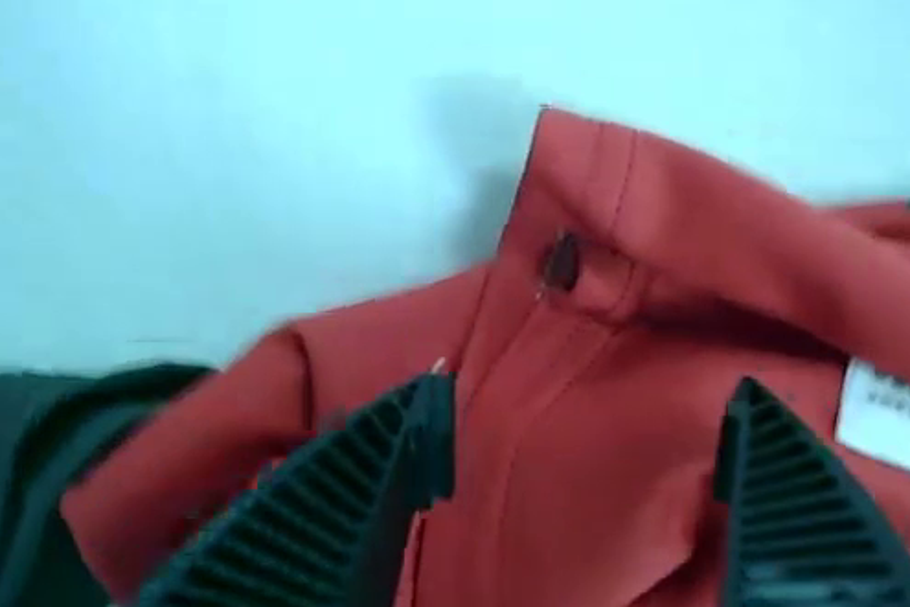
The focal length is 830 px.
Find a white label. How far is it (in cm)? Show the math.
Pixel: (879, 414)
Edge pixels: (873, 456), (900, 384)
Apparent size = sqrt((900 - 873)^2 + (456 - 384)^2) = 77 px
Actual size: about 1.5 cm
Depth = focal length * actual size / apparent size = 830 * 1.5 / 77 = 16.2 cm
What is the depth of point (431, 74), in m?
0.182
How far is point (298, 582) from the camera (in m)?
0.088
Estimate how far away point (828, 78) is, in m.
0.177
